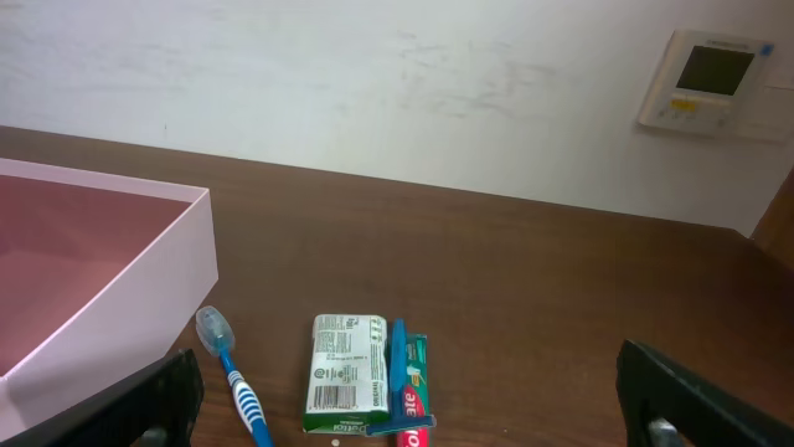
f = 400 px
From where this photo was taken, how far away is the blue toothbrush at (214, 329)? Roughly is fine.
Answer: Depth: 290 millimetres.
does the tool need to go right to center on the blue toothbrush at (214, 329)
Answer: no
Along the approach axis only, how far from the fingertips to the toothpaste tube at (417, 399)? Roughly is fine.
Answer: 115 millimetres.
